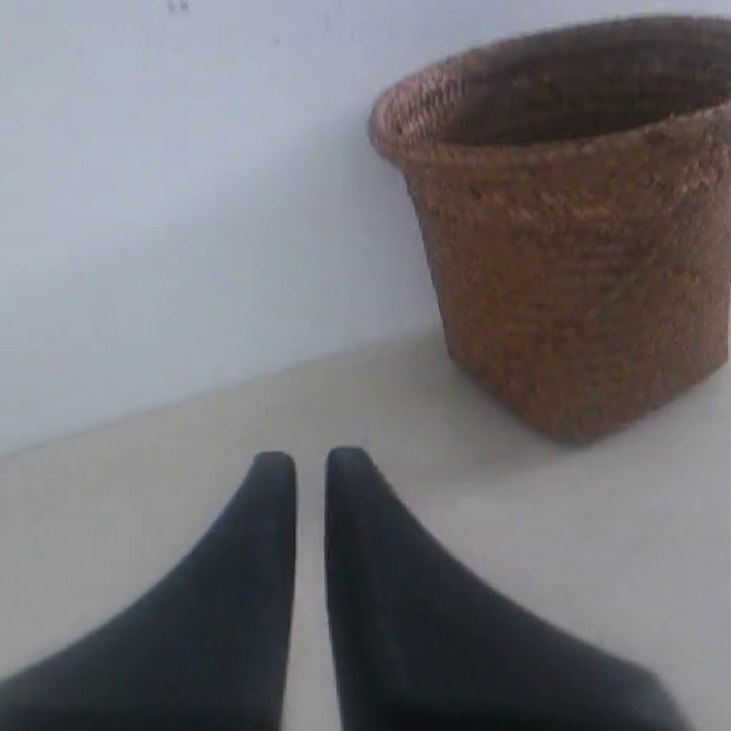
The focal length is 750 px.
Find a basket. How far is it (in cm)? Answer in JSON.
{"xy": [587, 229], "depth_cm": 44.2}
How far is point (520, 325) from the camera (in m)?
0.512
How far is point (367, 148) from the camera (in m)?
0.622
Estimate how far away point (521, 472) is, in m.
0.531
